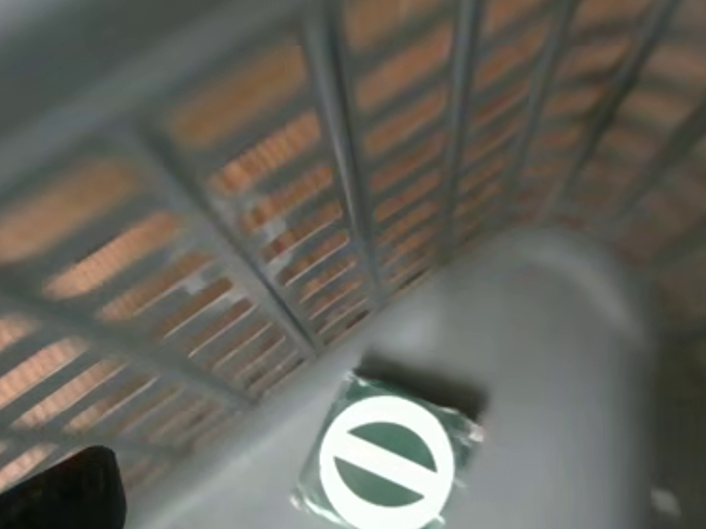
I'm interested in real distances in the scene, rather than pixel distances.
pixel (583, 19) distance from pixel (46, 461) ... 194 mm
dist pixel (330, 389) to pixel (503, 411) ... 80 mm
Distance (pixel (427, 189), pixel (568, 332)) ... 138 mm
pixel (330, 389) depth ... 281 mm
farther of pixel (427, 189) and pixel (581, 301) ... pixel (581, 301)
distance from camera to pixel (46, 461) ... 187 mm
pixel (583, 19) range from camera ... 157 mm
